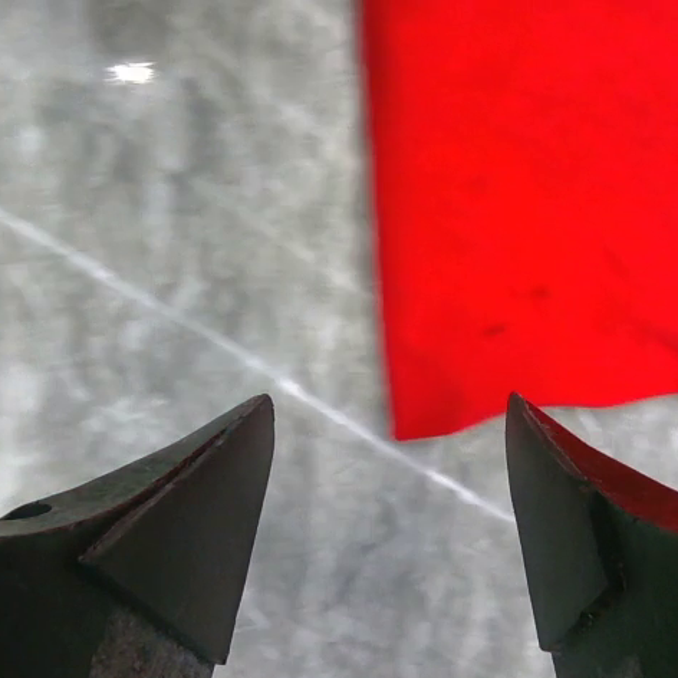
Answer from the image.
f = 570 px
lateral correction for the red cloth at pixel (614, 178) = Right.
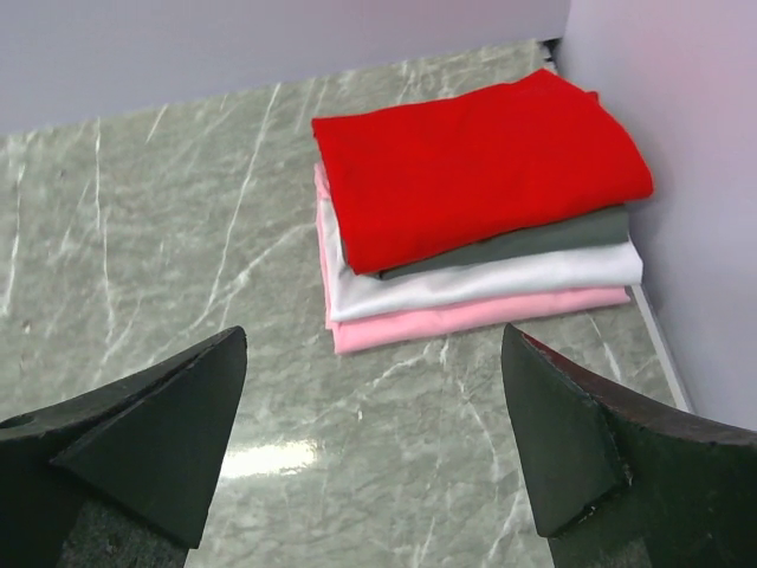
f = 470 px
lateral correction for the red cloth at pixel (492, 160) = Right.
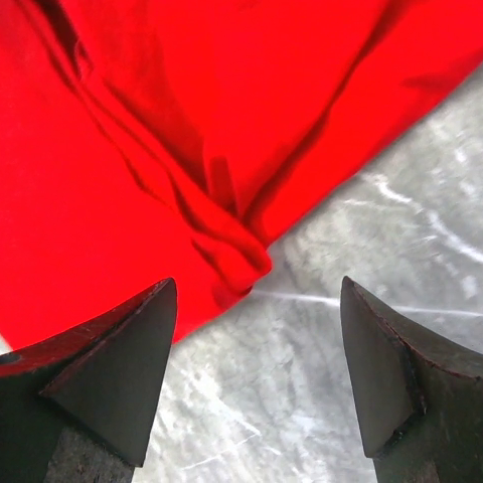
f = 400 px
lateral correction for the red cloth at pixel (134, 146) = Left.
